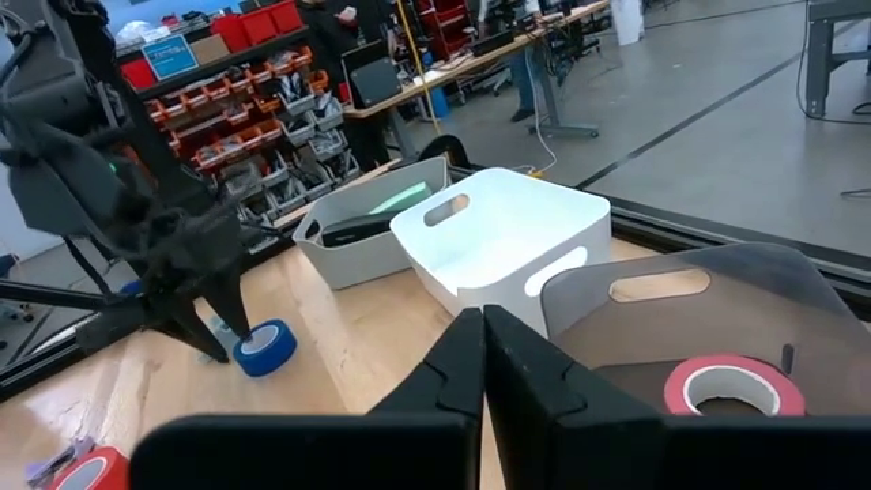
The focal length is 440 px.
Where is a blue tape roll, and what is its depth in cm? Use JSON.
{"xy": [264, 351], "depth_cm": 43.8}
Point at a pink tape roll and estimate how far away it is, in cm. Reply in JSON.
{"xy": [712, 376], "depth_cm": 24.9}
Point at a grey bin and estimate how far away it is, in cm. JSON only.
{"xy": [355, 263], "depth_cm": 52.0}
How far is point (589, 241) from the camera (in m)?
0.33
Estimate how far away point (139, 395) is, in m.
0.50
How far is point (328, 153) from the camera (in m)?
2.26
